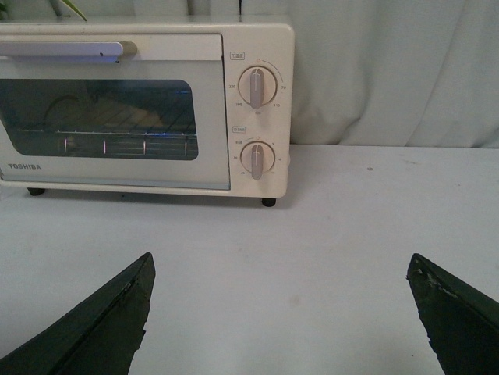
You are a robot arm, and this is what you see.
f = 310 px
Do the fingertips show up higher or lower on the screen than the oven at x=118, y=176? lower
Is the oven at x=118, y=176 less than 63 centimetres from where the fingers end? yes
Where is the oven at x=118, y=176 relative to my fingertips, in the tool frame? left: 16.4 centimetres, then down: 9.8 centimetres, then forward: 24.9 centimetres
